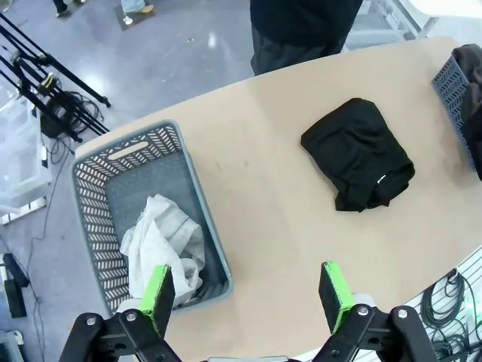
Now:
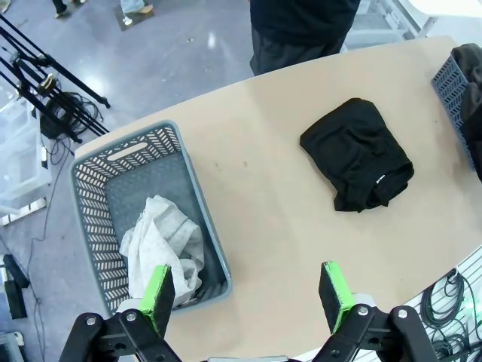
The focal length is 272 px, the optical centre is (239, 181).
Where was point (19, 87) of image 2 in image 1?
[20, 86]
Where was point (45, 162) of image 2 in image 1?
[45, 161]
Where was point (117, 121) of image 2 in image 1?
[118, 121]
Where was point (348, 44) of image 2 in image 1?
[349, 44]
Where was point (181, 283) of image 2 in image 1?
[182, 283]
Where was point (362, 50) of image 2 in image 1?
[363, 50]
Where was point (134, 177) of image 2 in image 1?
[134, 176]
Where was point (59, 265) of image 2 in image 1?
[59, 265]
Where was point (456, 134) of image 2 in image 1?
[456, 134]
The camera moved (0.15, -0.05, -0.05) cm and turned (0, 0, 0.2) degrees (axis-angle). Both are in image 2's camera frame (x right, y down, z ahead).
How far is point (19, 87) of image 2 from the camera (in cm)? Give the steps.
Match in image 1: (20, 86)
Lens distortion: too large to triangulate
Estimated depth ≈ 88.6 cm
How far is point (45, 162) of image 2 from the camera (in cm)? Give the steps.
Match in image 1: (45, 161)
Lens distortion: too large to triangulate
Estimated depth ≈ 146.6 cm
